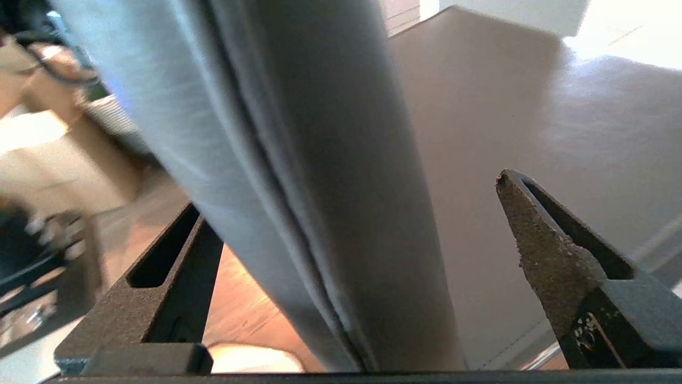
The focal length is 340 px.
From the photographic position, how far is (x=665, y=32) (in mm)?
1349
